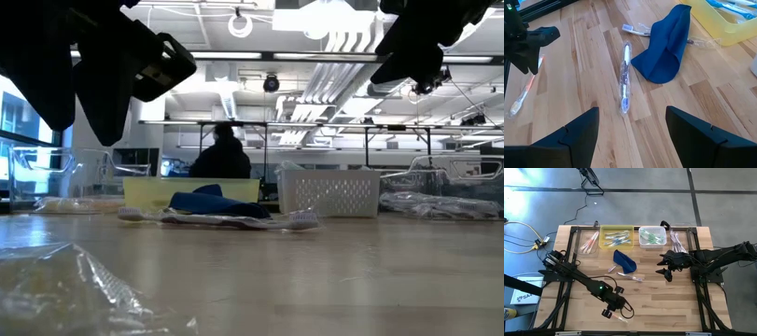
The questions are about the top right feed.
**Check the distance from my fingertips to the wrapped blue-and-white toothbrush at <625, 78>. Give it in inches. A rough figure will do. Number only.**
9

